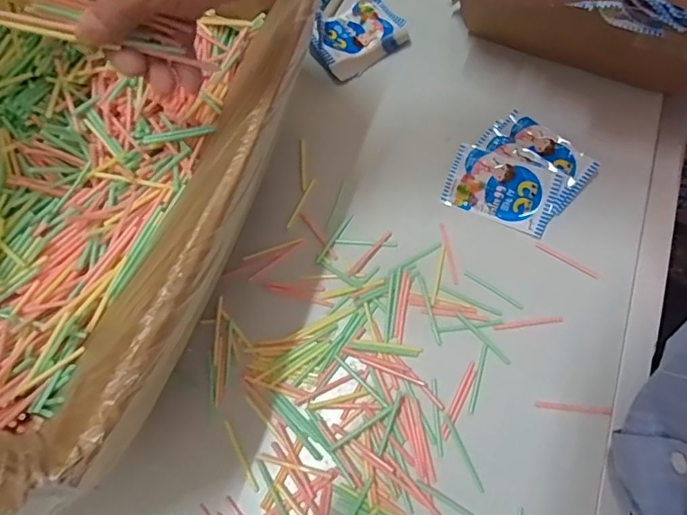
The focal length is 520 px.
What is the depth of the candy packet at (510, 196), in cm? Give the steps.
Edges: (455, 158), (558, 195)
Physical span ≈ 10.7 cm
Span in the image = sqrt((558 - 455)^2 + (195 - 158)^2) = 109 px
Depth = focal length * physical span / span in the image = 520 * 10.7 / 109 = 51.0 cm
